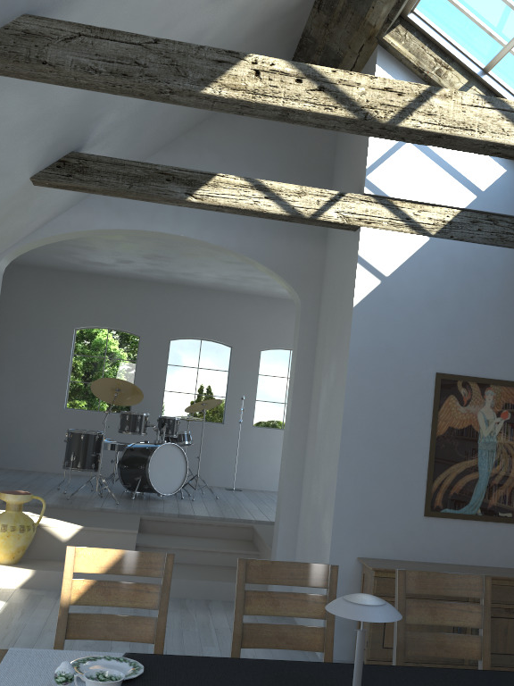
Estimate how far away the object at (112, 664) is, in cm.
265.8
